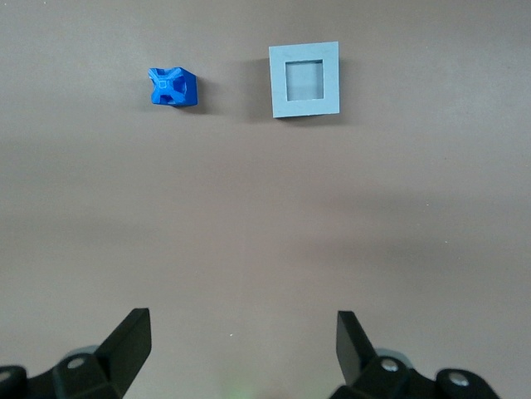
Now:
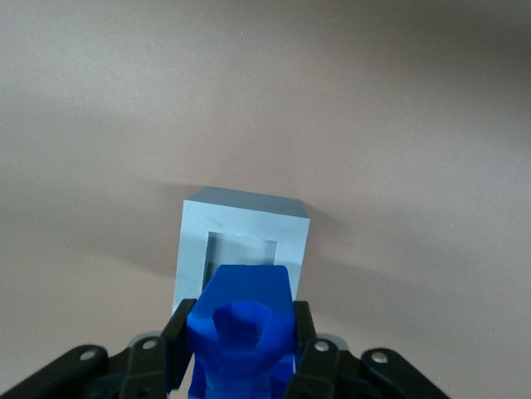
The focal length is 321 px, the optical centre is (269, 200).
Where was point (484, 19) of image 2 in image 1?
out of view
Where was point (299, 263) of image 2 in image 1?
[335, 70]
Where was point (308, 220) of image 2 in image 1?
[337, 42]
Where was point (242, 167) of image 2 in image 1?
[287, 40]
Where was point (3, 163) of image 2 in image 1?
[146, 71]
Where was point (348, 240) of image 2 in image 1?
[361, 73]
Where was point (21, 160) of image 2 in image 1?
[155, 67]
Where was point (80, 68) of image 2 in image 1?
[180, 0]
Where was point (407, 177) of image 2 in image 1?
[390, 22]
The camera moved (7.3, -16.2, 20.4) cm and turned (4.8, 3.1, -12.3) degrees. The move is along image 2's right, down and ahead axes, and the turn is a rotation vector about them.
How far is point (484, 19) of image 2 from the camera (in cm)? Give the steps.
Match in image 1: out of view, so can't triangulate
Depth by eye ≈ 27.9 cm
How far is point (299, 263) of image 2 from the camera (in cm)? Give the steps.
Match in image 1: (335, 70)
Lens distortion: small
Without the rotation = (335, 70) rotated by (-4.8, -3.1, 12.3) degrees = (338, 116)
Shift in y = 116 - 263 = -147 px
Pixels from centre = 116 - 200 = -84 px
Depth = (focal length × move down - pixels from centre × move ahead) / shift = (321 × (-16.2) - (-84) × 20.4) / (-147) = (-5200.2 - (-1713.6)) / (-147) = -3486.6 / (-147) = 23.7 cm
